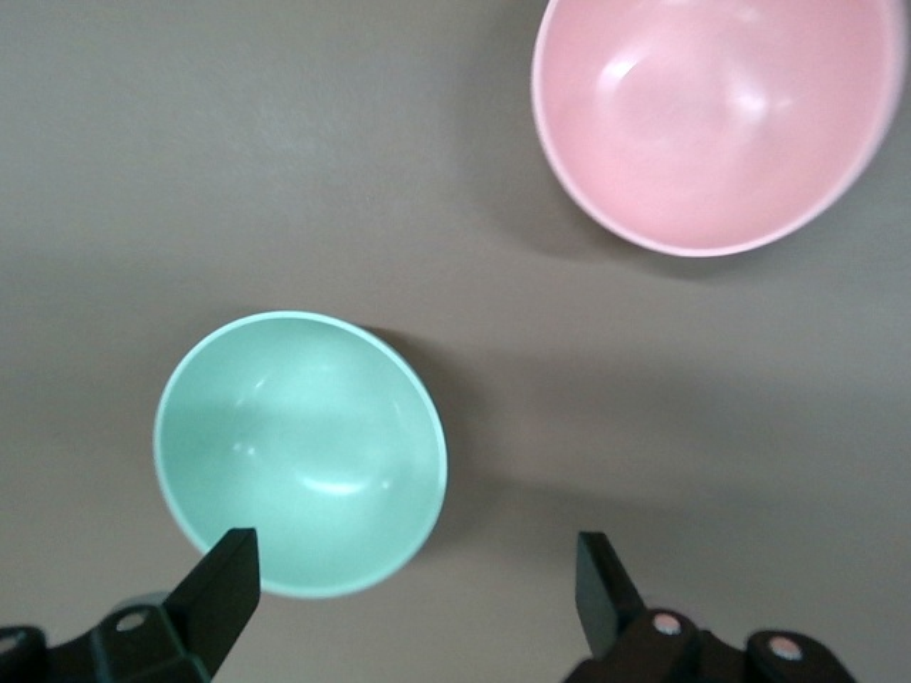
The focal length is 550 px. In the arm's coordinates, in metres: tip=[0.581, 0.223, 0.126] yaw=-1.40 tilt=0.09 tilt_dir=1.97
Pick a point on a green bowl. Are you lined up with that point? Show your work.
Green bowl: at (299, 433)
Where the gripper would land: (448, 454)
Gap right in the picture ≈ -0.086 m
Gap up in the picture ≈ -0.006 m (measured parallel to the ground, though from here the point appears above the landing spot)
Picture right, in the arm's axes = (cos(yaw), sin(yaw)) = (cos(-1.40), sin(-1.40)) = (0.170, -0.985)
Picture up, in the arm's axes = (-sin(yaw), cos(yaw)) = (0.985, 0.170)
Move = gap right × picture right + gap up × picture up = -0.086 × (0.170, -0.985) + (-0.006) × (0.985, 0.170) = (-0.021, 0.084) m
Goal = tip + move = (0.581, 0.223) + (-0.021, 0.084) = (0.560, 0.307) m
Length of the move = √((-0.021)² + 0.084²) = 0.087 m
Lined up (within 0.02 m)? 0.087 ≥ 0.02, so no
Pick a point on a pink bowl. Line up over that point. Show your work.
Pink bowl: at (703, 124)
Where the gripper would land: (448, 454)
Gap right in the picture ≈ 0.116 m
Gap up in the picture ≈ 0.146 m
Picture right, in the arm's axes = (cos(yaw), sin(yaw)) = (cos(-1.40), sin(-1.40)) = (0.170, -0.985)
Picture up, in the arm's axes = (-sin(yaw), cos(yaw)) = (0.985, 0.170)
Move = gap right × picture right + gap up × picture up = 0.116 × (0.170, -0.985) + 0.146 × (0.985, 0.170) = (0.164, -0.089) m
Goal = tip + move = (0.581, 0.223) + (0.164, -0.089) = (0.745, 0.134) m
Length of the move = √(0.164² + (-0.089)²) = 0.187 m
Lined up before moving (within 0.02 m)? 0.187 ≥ 0.02, so no
